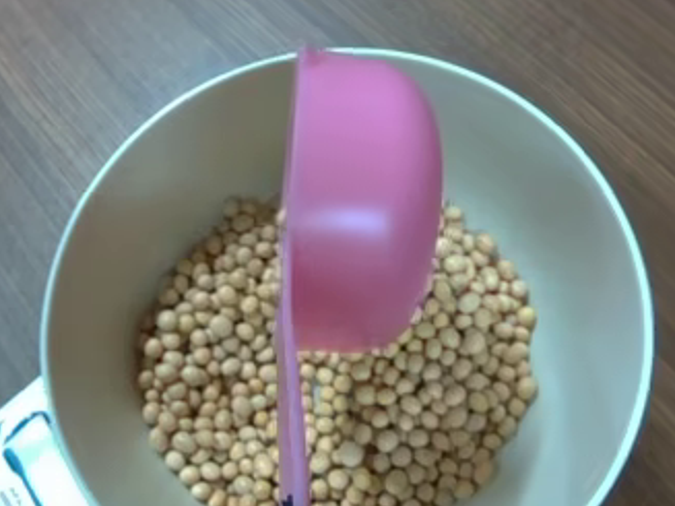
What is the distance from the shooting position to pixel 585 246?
20.2 centimetres

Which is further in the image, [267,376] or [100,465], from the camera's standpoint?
[267,376]

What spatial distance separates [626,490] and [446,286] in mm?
111

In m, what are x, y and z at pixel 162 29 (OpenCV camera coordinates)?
(-0.093, -0.117, 0.357)

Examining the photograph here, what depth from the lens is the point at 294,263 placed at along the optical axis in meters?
0.132

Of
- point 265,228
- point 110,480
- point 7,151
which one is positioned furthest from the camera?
point 7,151

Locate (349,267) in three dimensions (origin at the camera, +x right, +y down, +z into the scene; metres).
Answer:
(0.002, 0.003, 0.134)

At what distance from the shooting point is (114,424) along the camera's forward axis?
199mm

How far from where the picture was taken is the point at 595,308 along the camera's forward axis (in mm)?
198

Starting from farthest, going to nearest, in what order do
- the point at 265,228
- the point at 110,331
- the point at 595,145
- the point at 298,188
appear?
1. the point at 595,145
2. the point at 265,228
3. the point at 110,331
4. the point at 298,188

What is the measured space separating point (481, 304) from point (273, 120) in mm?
95

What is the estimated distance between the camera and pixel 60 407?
0.179m

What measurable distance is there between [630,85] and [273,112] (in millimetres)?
189

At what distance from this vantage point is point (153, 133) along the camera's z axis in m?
0.210

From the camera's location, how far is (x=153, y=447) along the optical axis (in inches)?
8.29

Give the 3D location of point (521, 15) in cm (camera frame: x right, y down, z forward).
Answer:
(9.1, -11.8, 34.4)

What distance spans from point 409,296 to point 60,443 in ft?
0.336

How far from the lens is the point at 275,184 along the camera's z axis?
252 millimetres

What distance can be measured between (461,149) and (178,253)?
104 millimetres

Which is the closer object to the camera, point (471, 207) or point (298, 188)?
point (298, 188)

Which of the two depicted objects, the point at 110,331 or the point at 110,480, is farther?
the point at 110,331

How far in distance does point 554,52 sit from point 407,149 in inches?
9.10

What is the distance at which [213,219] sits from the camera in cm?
24.6
